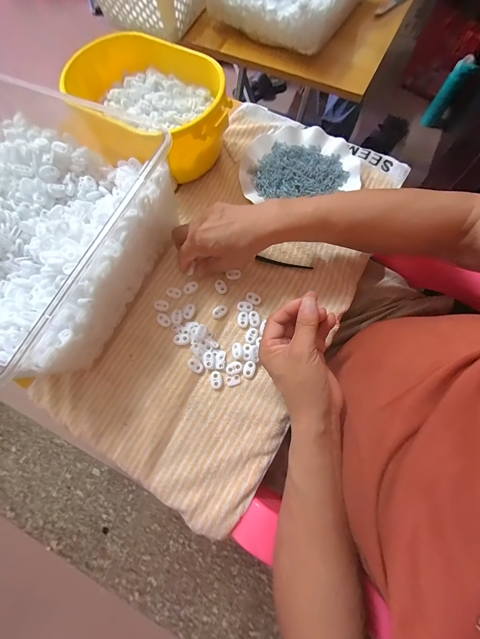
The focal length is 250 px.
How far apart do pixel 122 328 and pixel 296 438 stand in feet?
0.881

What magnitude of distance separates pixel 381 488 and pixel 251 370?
17.5 cm

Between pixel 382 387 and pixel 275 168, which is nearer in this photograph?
pixel 382 387

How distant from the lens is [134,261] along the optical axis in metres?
0.323

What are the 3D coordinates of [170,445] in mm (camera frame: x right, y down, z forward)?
(-86, 157, 316)

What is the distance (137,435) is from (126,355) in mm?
104

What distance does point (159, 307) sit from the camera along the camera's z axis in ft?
1.192

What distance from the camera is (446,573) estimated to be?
167mm

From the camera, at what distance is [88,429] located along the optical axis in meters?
0.318

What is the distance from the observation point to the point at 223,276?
0.375m

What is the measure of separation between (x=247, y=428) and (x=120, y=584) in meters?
0.762

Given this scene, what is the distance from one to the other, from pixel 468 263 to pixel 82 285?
0.446m

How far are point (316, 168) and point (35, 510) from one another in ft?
3.768

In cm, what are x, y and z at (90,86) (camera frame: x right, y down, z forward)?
(-23.8, -37.2, 40.6)

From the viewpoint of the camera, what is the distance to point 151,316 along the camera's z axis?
362 mm

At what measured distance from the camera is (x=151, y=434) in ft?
1.055

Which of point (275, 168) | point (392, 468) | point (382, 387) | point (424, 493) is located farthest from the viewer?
point (275, 168)

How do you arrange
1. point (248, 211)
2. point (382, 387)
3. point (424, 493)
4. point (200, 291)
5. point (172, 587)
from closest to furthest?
point (424, 493), point (382, 387), point (248, 211), point (200, 291), point (172, 587)

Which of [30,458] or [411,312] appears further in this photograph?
[30,458]

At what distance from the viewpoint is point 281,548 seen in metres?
0.239

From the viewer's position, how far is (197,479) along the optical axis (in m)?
0.303

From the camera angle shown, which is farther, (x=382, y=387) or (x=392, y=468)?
(x=382, y=387)

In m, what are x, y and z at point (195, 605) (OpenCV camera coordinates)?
(-0.117, 0.751, 0.668)
